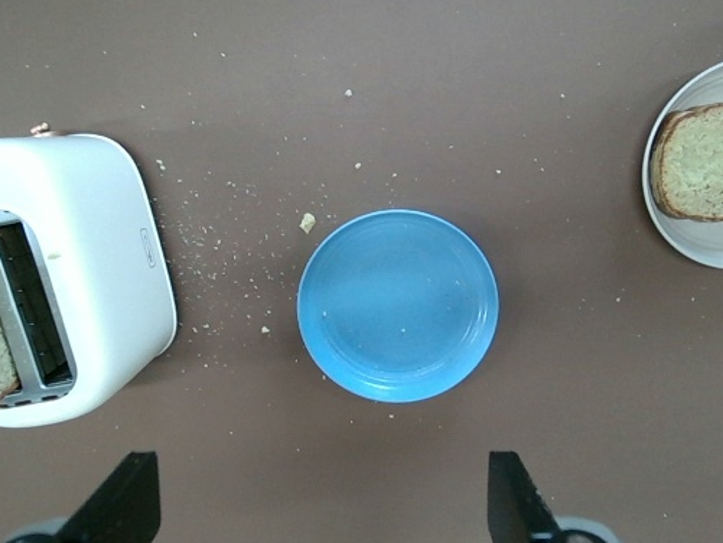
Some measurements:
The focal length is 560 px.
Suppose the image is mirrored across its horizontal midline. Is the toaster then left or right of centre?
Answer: left
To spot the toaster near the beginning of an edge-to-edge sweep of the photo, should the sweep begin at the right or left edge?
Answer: left
